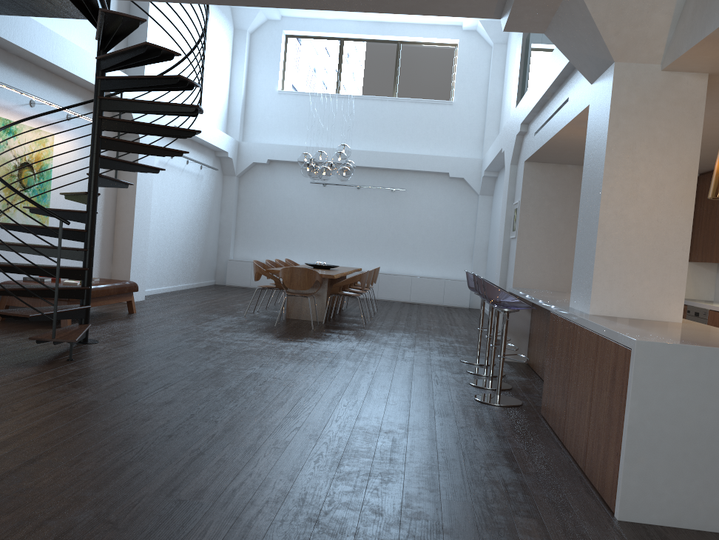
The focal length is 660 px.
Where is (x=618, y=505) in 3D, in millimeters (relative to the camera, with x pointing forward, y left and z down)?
(3100, -1225, 1111)

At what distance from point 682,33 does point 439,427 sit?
9.58ft

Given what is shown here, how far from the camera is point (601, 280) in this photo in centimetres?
441

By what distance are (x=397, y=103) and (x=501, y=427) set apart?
11595 mm

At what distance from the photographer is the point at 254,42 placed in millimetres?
15402

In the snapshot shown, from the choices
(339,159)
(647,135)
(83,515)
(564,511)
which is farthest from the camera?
(339,159)

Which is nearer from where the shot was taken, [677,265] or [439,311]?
[677,265]

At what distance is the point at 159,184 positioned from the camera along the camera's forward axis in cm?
1166

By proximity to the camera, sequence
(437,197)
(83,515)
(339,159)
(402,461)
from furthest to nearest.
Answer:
1. (437,197)
2. (339,159)
3. (402,461)
4. (83,515)

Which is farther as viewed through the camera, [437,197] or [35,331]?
[437,197]

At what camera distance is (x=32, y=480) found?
9.75 ft

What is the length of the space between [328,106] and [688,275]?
9.17 meters

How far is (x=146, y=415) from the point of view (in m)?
4.16

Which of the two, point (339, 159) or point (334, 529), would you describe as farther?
point (339, 159)

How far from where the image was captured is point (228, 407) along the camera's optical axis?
451 centimetres

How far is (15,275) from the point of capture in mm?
7746

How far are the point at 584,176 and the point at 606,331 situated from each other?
5.77 ft

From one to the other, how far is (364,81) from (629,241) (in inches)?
474

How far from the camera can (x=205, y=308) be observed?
10287 mm

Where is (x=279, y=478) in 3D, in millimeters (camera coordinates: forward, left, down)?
(3256, 399, 1038)

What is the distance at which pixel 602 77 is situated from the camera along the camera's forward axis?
4648mm

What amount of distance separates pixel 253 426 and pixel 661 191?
121 inches

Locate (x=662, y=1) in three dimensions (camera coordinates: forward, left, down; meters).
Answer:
(4.03, -1.85, -1.64)
